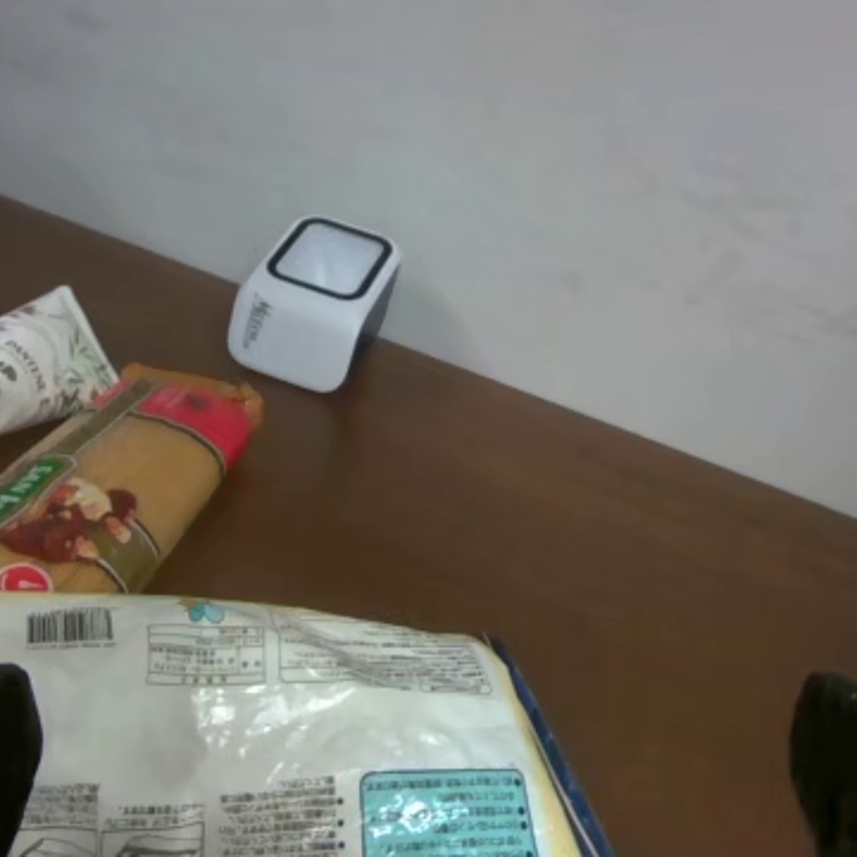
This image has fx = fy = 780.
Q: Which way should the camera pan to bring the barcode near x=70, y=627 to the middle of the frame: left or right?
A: left
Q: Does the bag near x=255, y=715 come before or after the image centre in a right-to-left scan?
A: after
